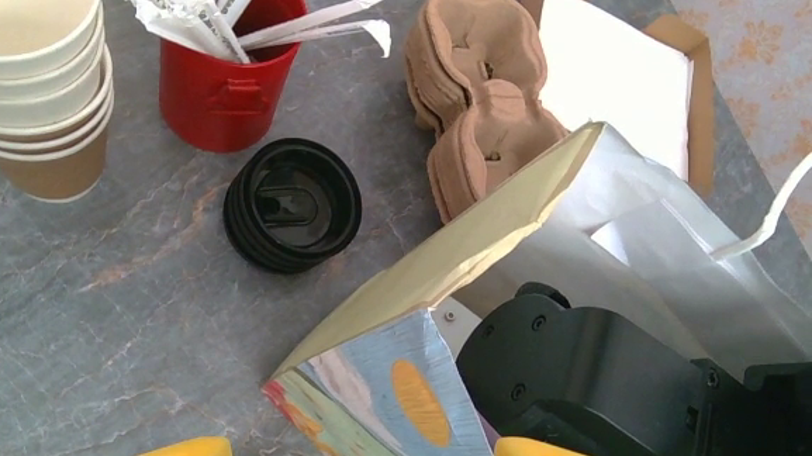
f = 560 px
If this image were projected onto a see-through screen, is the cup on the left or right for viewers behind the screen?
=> right
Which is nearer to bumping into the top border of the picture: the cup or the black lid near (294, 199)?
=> the cup
